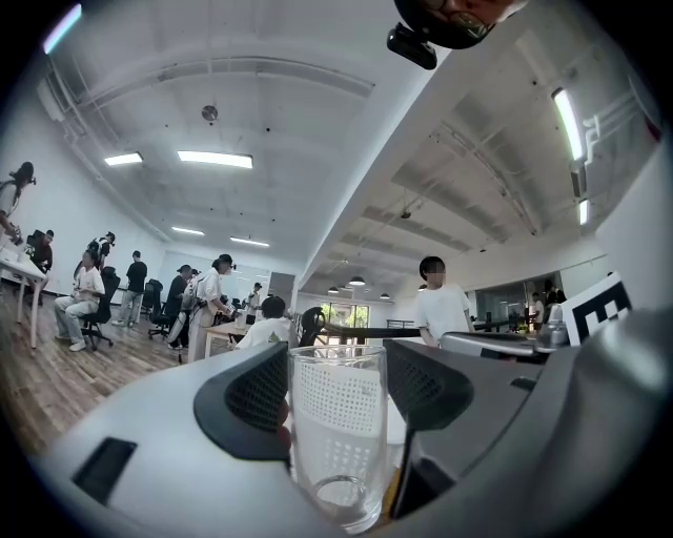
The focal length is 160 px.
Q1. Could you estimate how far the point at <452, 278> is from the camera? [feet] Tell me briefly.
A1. The point at <452, 278> sits about 19.6 ft away.

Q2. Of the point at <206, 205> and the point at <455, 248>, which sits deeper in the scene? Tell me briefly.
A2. I'd go with the point at <455, 248>.

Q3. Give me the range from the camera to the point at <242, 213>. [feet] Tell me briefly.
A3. Estimated at 14.5 ft.

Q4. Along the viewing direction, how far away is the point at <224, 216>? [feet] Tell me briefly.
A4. It's 15.0 ft away.

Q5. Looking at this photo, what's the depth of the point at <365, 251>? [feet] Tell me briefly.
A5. Around 20.8 ft.

